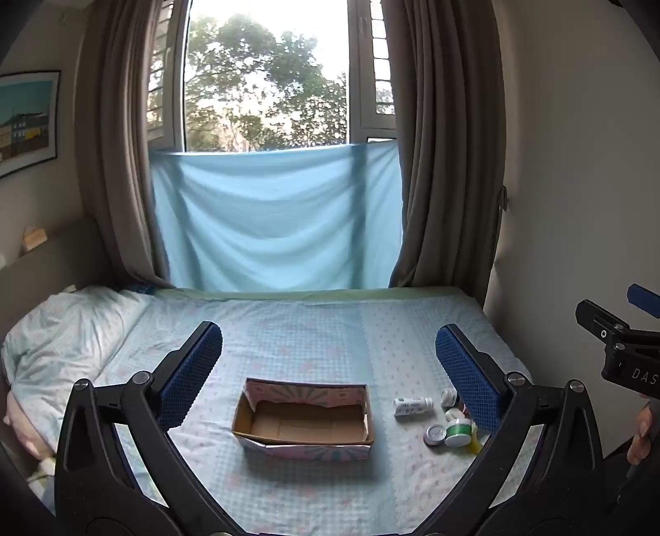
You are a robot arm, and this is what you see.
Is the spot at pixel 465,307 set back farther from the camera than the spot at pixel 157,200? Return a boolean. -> False
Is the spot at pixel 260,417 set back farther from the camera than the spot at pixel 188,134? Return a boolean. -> False
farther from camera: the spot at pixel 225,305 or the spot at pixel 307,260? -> spot at pixel 307,260
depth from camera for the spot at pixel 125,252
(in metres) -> 0.949
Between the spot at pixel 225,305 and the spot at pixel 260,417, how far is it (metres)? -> 0.562
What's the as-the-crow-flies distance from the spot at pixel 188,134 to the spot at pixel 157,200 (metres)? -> 0.387
